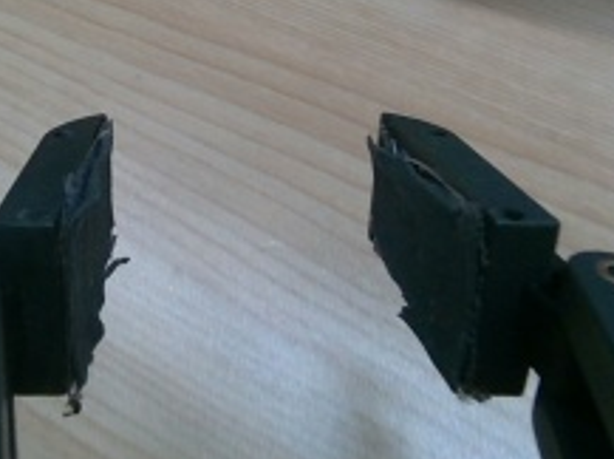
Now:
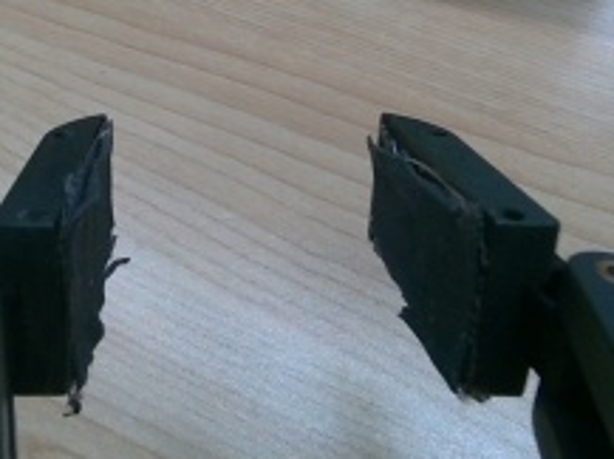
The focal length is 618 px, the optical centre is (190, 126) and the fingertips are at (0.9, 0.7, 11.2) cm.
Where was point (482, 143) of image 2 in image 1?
[552, 174]
